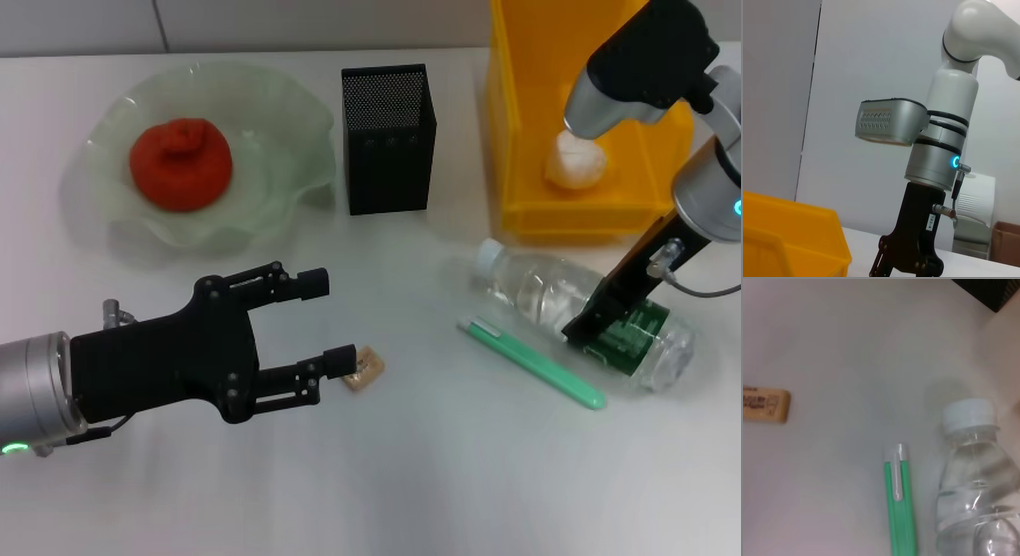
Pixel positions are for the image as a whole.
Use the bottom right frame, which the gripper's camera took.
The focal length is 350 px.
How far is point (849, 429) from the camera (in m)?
0.241
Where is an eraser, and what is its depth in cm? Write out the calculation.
Position in the image: (763, 404)
Edge pixels: (761, 421), (764, 387)
Span in pixels = sqrt((764 - 761)^2 + (421 - 387)^2) = 34 px
Physical span ≈ 2.3 cm
Depth = focal length * physical span / span in pixels = 350 * 2.3 / 34 = 23.7 cm
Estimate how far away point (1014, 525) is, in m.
0.193
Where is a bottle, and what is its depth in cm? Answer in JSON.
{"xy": [987, 494], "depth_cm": 20.0}
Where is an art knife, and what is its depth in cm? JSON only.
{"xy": [901, 506], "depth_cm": 21.8}
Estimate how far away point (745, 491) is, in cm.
23.4
